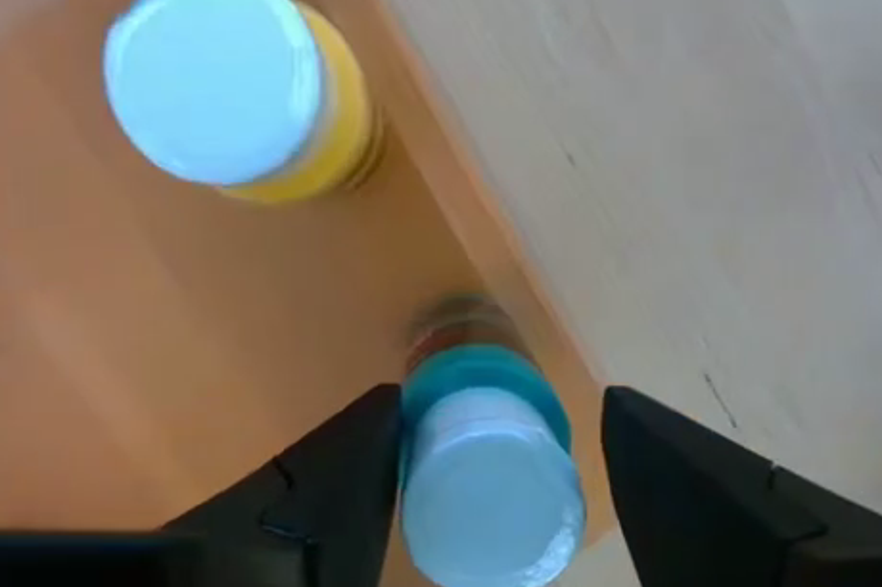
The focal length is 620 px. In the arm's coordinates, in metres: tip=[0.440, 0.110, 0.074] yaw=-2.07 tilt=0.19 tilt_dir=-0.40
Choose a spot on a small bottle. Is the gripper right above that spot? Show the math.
Small bottle: at (495, 507)
Going straight down, the gripper lands at: (500, 411)
Offset right in the picture ≈ -0.002 m
Offset up in the picture ≈ -0.006 m
Picture right, in the arm's axes = (cos(yaw), sin(yaw)) = (cos(-2.07), sin(-2.07)) = (-0.479, -0.878)
Picture up, in the arm's axes = (-sin(yaw), cos(yaw)) = (0.878, -0.479)
Move = offset right · picture right + offset up · picture up = -0.002 · (-0.479, -0.878) + (-0.006) · (0.878, -0.479) = (-0.004, 0.005) m
Goal = tip + move = (0.440, 0.110) + (-0.004, 0.005) = (0.436, 0.115) m
Distance to move = √((-0.004)² + 0.005²) = 0.006 m
Lined up (within 0.02 m)? 0.006 < 0.02, so yes
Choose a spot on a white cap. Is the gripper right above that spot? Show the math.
White cap: at (213, 58)
Going straight down, the gripper lands at: (500, 411)
Offset right in the picture ≈ -0.037 m
Offset up in the picture ≈ 0.054 m
Picture right, in the arm's axes = (cos(yaw), sin(yaw)) = (cos(-2.07), sin(-2.07)) = (-0.479, -0.878)
Picture up, in the arm's axes = (-sin(yaw), cos(yaw)) = (0.878, -0.479)
Move = offset right · picture right + offset up · picture up = -0.037 · (-0.479, -0.878) + 0.054 · (0.878, -0.479) = (0.065, 0.007) m
Goal = tip + move = (0.440, 0.110) + (0.065, 0.007) = (0.505, 0.117) m
Distance to move = √(0.065² + 0.007²) = 0.065 m
Lined up (within 0.02 m)? 0.065 ≥ 0.02, so no
